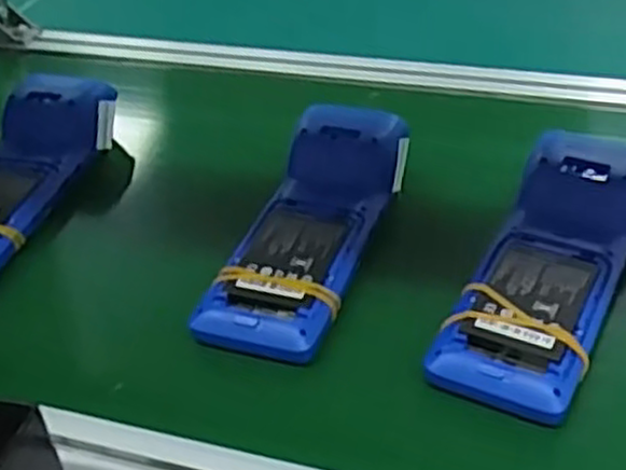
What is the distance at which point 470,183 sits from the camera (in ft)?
2.77

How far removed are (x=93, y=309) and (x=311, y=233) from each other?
576 millimetres

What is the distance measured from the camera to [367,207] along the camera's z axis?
570 mm

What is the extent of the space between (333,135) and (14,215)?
237mm

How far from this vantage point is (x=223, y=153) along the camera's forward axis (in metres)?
1.22

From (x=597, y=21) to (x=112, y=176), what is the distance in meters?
0.61

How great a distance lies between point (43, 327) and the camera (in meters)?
0.97

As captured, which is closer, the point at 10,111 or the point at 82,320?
the point at 10,111

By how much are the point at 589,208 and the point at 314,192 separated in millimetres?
190

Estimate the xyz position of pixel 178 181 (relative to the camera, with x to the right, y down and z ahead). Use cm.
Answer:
(-19.3, -7.7, 118.4)

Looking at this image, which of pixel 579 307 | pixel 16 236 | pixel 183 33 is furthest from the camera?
pixel 183 33

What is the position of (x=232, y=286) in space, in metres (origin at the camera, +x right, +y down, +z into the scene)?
(-0.051, 0.032, 0.516)

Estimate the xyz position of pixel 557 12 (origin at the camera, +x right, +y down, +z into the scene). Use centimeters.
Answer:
(29.8, -27.1, 99.1)

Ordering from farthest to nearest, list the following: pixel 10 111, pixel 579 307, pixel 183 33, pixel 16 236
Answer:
pixel 183 33
pixel 10 111
pixel 16 236
pixel 579 307

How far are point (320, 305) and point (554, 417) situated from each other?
0.491 ft

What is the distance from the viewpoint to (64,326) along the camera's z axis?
1001 mm

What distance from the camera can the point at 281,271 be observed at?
0.52m

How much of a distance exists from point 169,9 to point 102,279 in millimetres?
344

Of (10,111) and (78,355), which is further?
(78,355)

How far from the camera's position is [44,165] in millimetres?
649

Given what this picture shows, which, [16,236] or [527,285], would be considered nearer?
[527,285]

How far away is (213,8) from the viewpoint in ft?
3.32

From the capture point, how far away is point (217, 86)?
119.8 cm
